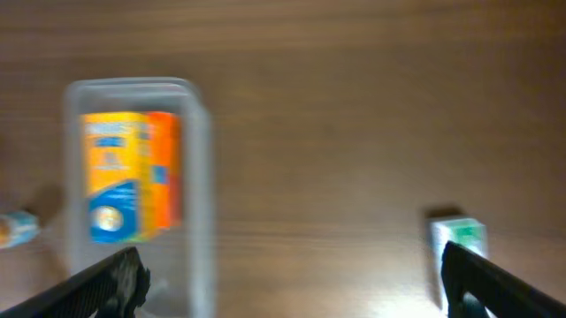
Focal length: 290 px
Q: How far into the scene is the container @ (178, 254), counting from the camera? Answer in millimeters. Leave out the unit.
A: 394
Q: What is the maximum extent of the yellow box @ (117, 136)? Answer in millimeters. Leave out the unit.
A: 139
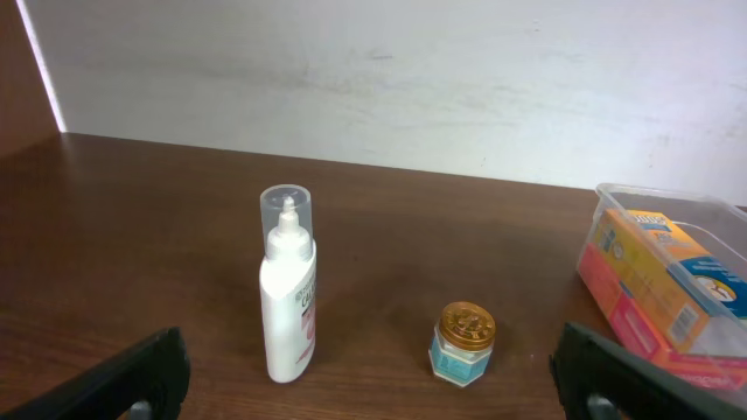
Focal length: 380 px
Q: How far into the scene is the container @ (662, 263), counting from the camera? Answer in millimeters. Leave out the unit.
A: 301
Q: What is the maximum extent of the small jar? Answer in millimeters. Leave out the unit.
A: 61
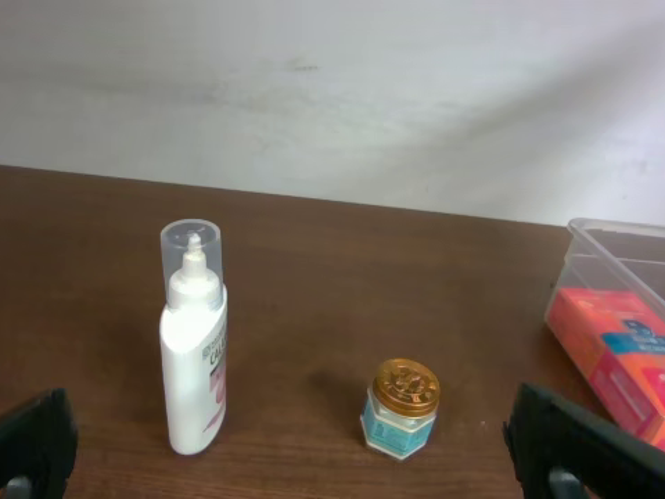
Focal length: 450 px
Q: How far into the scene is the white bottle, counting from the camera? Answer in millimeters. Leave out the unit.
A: 226
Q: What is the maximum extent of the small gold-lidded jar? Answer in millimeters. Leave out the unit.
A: 59
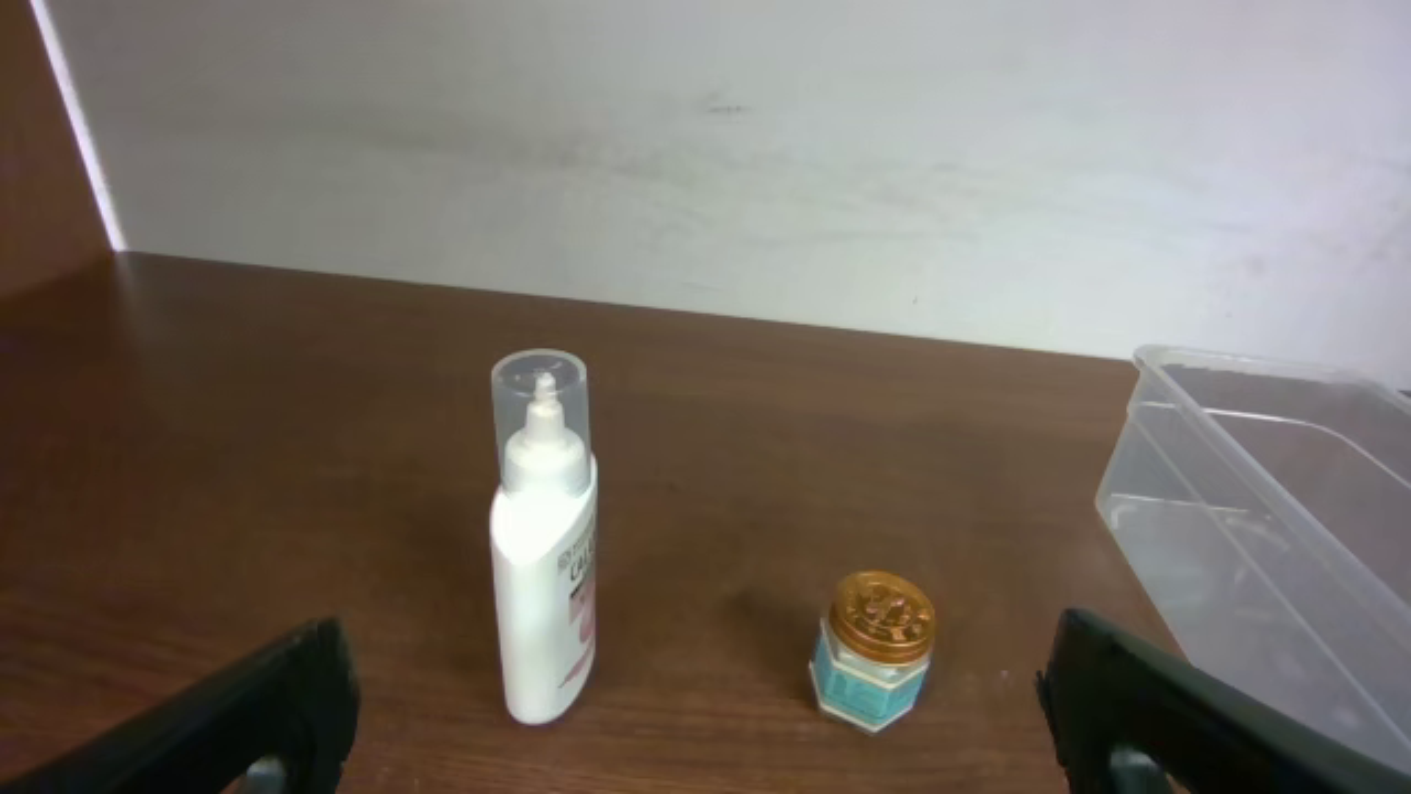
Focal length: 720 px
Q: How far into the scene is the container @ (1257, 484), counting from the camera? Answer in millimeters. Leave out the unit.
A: 295
